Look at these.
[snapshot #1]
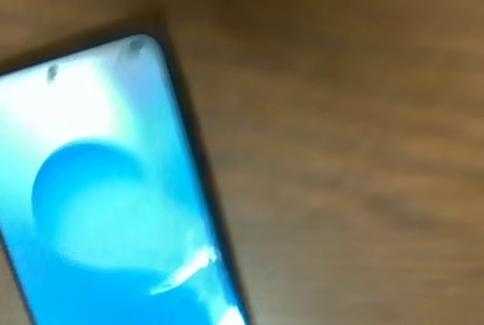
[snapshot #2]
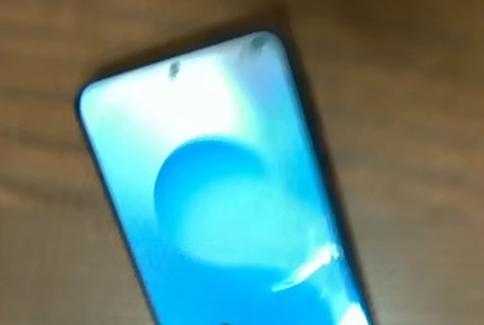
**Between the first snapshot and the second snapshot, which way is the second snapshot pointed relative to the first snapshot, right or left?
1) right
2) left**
2) left

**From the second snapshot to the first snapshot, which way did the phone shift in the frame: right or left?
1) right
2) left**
2) left

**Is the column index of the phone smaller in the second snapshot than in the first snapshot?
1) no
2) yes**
1) no

